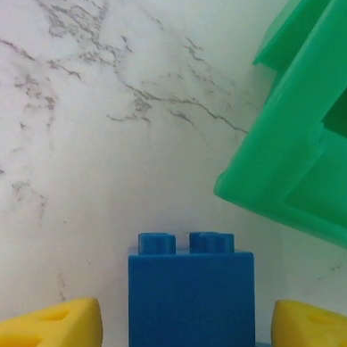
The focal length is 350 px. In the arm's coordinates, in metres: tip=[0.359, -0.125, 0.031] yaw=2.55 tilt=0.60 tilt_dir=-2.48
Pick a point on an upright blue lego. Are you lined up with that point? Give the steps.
Upright blue lego: pixel (191, 333)
Going straight down, the gripper lands at: (187, 317)
Error right in the image ≈ -0.001 m
Error up in the image ≈ -0.002 m
Image right, in the arm's axes = (cos(yaw), sin(yaw)) = (cos(2.55), sin(2.55)) = (-0.830, 0.558)
Image up, in the arm's axes = (-sin(yaw), cos(yaw)) = (-0.558, -0.830)
Move = error right × image right + error up × image up = -0.001 × (-0.830, 0.558) + (-0.002) × (-0.558, -0.830) = (0.002, 0.001) m
New position = tip + move = (0.359, -0.125) + (0.002, 0.001) = (0.361, -0.124) m
Distance to move = √(0.002² + 0.001²) = 0.002 m
Lined up (within 0.02 m)? 0.002 < 0.02, so yes
